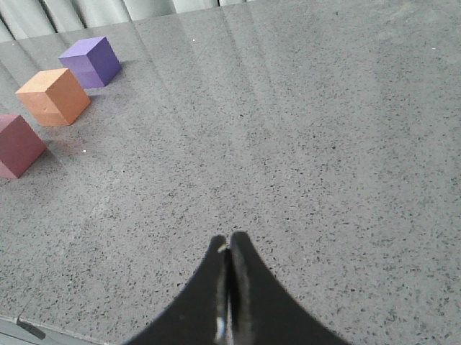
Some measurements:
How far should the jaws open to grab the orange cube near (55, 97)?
82 mm
